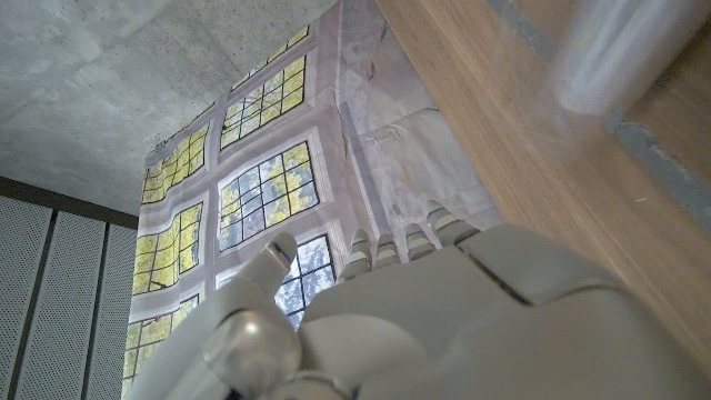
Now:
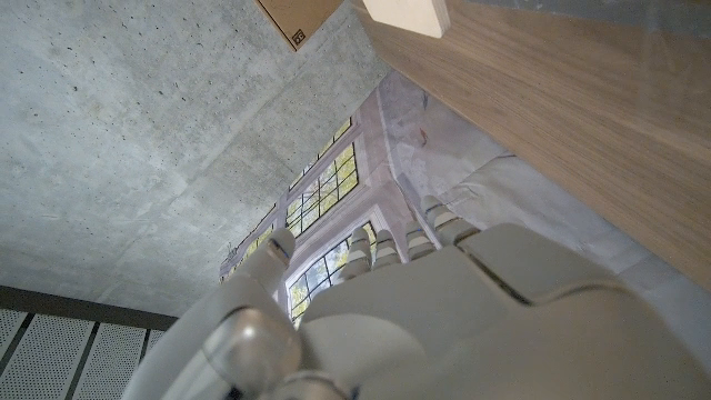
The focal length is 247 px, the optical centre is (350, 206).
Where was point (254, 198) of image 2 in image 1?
[190, 90]
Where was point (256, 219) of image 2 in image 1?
[191, 114]
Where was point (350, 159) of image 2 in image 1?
[299, 73]
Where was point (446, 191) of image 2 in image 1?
[377, 128]
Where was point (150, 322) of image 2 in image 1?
[59, 204]
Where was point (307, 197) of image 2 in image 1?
[249, 102]
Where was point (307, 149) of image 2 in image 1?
[257, 49]
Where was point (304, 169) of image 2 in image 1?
[251, 71]
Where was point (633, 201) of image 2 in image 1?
[491, 164]
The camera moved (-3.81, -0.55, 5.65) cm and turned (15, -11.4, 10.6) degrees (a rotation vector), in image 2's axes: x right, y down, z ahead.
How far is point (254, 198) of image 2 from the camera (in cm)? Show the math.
Match in image 1: (190, 90)
Lens distortion: small, but non-square pixels can throw off triangulation
Depth ≈ 103.2 cm
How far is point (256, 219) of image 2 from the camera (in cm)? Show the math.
Match in image 1: (191, 114)
Lens distortion: small
Corrected for the turn = (191, 114) rotated by (-15, 11.4, -10.6) degrees = (252, 210)
Shift in y = 210 − 219 = -9 px, too small to triangulate
Depth ≈ 109.5 cm
